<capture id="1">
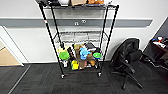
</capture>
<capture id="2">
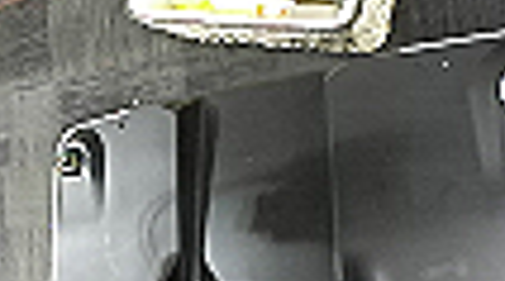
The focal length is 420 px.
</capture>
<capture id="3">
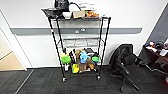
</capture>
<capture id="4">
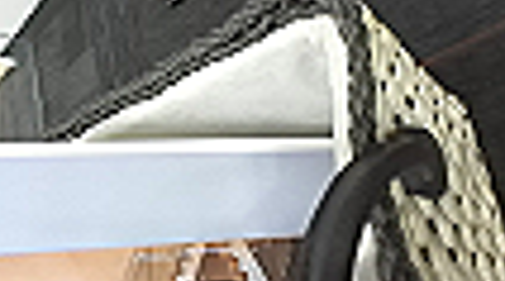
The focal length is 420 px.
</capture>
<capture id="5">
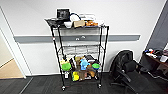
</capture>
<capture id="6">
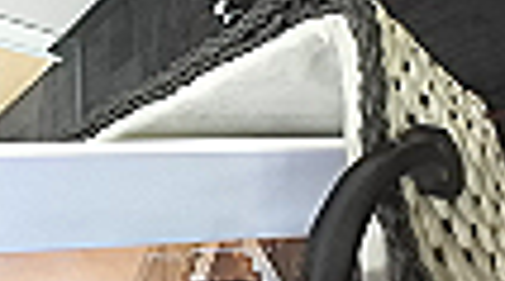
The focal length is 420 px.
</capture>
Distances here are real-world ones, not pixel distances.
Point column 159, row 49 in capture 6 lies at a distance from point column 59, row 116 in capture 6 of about 84.6 cm.
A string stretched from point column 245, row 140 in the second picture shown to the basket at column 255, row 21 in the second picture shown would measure 17.4 cm.
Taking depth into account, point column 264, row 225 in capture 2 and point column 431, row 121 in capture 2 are 20.4 cm apart.
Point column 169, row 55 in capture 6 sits 151.4 cm from the camera.
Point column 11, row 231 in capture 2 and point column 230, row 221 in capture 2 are 86.9 cm apart.
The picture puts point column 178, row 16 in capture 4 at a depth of 127.5 cm.
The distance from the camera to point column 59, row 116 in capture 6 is 206.8 cm.
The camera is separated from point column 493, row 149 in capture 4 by 73.9 cm.
